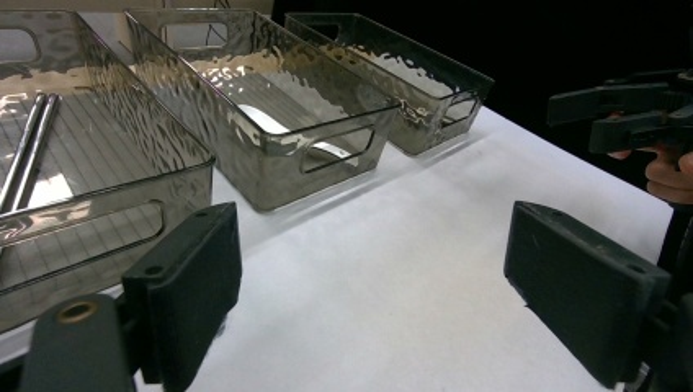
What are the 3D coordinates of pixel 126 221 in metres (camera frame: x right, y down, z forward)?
(-0.154, 0.018, 0.249)

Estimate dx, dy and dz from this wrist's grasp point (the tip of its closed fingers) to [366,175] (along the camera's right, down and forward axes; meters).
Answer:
(0.012, -0.027, 0.255)

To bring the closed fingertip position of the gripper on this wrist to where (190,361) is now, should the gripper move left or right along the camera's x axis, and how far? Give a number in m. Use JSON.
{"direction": "left", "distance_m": 0.041}

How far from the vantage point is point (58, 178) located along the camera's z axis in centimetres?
26.4

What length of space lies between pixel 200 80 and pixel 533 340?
1.072 ft

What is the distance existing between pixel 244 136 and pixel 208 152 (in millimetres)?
55

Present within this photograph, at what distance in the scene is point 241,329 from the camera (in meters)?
0.213

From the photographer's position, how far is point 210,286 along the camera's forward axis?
7.9 centimetres

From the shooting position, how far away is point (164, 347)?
65 millimetres

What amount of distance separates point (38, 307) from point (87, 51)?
26.0 centimetres

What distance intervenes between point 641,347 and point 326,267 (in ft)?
0.697

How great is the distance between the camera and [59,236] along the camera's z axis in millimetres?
227

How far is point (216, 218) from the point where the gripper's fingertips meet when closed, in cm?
4.9

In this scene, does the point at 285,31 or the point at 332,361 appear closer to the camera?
the point at 332,361

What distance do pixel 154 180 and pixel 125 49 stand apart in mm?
300

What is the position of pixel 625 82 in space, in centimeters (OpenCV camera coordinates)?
(24.4, -9.8, 30.5)

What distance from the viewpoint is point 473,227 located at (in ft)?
1.130

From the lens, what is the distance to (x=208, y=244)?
0.257 feet

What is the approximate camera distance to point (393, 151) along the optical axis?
419 millimetres

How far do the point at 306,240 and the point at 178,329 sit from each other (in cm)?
21.5

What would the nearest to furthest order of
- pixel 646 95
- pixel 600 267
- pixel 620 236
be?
pixel 600 267 < pixel 646 95 < pixel 620 236

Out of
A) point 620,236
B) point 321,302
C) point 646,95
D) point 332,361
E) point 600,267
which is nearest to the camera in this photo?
point 600,267

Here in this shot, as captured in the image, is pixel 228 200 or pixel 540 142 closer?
pixel 228 200

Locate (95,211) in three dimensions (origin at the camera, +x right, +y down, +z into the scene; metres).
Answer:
(-0.123, 0.008, 0.174)

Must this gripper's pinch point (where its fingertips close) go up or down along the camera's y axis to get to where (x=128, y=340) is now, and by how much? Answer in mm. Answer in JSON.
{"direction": "down", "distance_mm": 18}

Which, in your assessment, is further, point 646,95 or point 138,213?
point 646,95

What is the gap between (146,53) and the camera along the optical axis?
1.152ft
